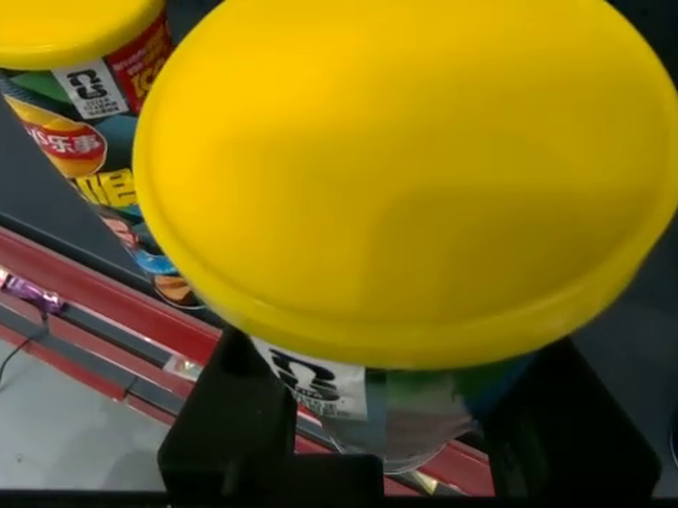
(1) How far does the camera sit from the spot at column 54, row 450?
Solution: 110.6 cm
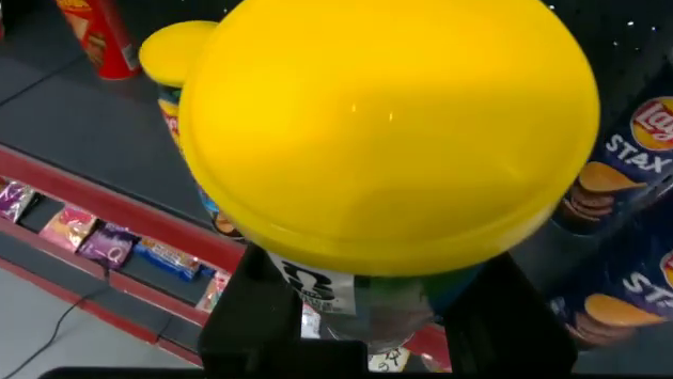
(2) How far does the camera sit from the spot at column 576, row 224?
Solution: 36.1 cm
